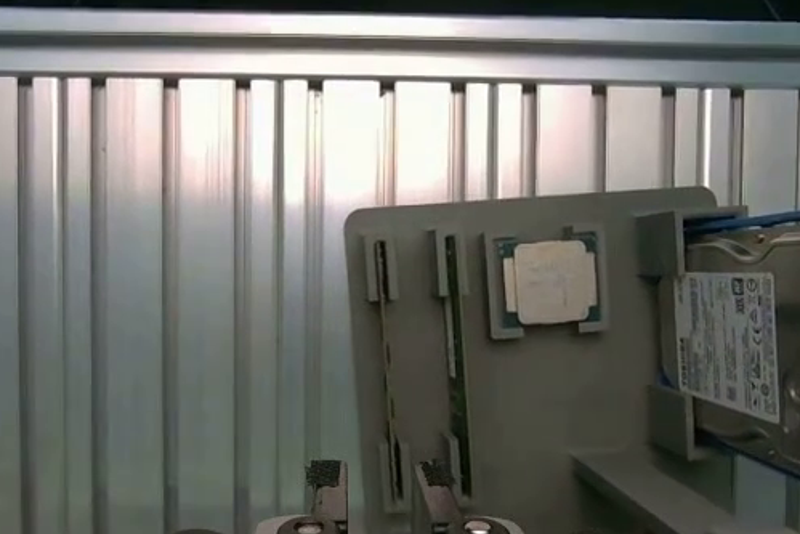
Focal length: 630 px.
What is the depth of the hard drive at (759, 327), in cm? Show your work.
Physical span ≈ 9.9 cm
Edges: (759, 230), (759, 457)
Apparent span = 457 − 230 = 227 px
Distance from the camera = focal length × physical span / apparent span = 630 × 9.9 / 227 = 27.5 cm
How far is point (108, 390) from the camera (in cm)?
35.0
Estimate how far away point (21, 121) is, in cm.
34.8
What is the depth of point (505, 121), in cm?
35.3
